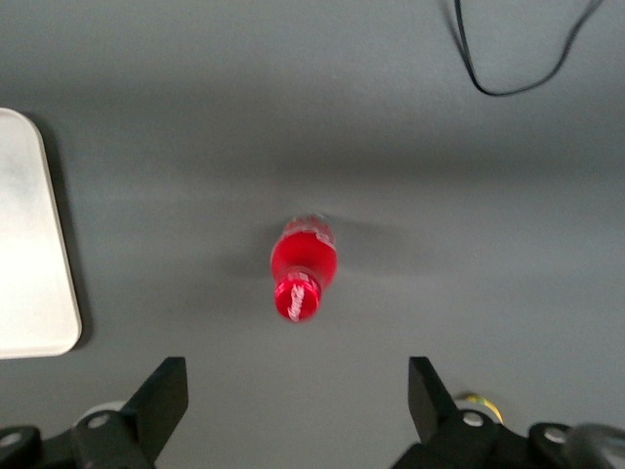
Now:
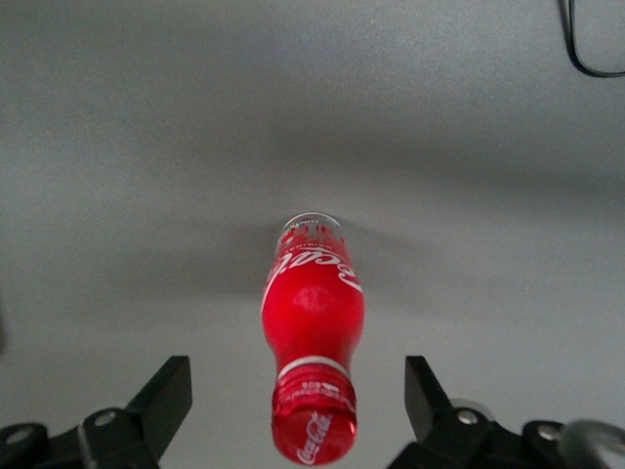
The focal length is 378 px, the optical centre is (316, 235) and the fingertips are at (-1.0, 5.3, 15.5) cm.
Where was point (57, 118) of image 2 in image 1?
[128, 164]
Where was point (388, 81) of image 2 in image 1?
[349, 115]
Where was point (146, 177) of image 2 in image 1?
[189, 198]
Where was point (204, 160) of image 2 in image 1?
[228, 182]
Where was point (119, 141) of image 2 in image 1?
[170, 174]
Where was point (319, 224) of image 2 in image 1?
[311, 217]
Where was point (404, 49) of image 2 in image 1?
[358, 93]
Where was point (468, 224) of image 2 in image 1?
[422, 210]
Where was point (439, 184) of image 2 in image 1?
[396, 182]
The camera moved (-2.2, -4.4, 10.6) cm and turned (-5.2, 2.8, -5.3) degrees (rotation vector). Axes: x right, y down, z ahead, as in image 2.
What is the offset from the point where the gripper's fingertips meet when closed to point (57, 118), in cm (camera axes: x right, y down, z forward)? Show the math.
Same point in image 1: (128, 164)
Lens distortion: small
Corrected for the turn = (128, 164) rotated by (5.2, -2.8, 5.3) degrees = (109, 106)
Parallax in x = 109 − 57 = 52 px
Pixels from centre = 109 − 316 = -207 px
Depth = (focal length × move right − pixels from centre × move ahead) / parallax = (378 × (-2.2) − (-207) × 10.6) / 52 = (-831.6 − (-2194.2)) / 52 = 1362.6 / 52 = 26.2 cm
Right of the camera ≈ -18.3 cm
Down from the camera ≈ -8.2 cm
From the fingertips = (right, down, depth) − fingertips = (-18.3, -8.2, 26.2) − (-1.0, 5.3, 15.5) = (-17.3, -13.5, 10.7) cm
Between the fingers? no
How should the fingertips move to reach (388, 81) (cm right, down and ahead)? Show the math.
Same point in image 1: (349, 115)
Lens distortion: small
Corrected for the turn = (349, 115) rotated by (5.2, -2.8, 5.3) degrees = (344, 79)
Parallax in x = 344 − 388 = -44 px
Pixels from centre = 344 − 316 = 28 px
Depth = (focal length × move right − pixels from centre × move ahead) / parallax = (378 × (-2.2) − 28 × 10.6) / (-44) = (-831.6 − 296.8) / (-44) = -1128.4 / (-44) = 25.6 cm
Right of the camera = (x − centre x) × depth / focal length = (388 − 316) × 25.6 / 378 = 4.9 cm
Down from the camera = (y − centre y) × depth / focal length = (81 − 235) × 25.6 / 378 = -10.4 cm
From the fingertips = (right, down, depth) − fingertips = (4.9, -10.4, 25.6) − (-1.0, 5.3, 15.5) = (5.9, -15.7, 10.1) cm
Between the fingers? no
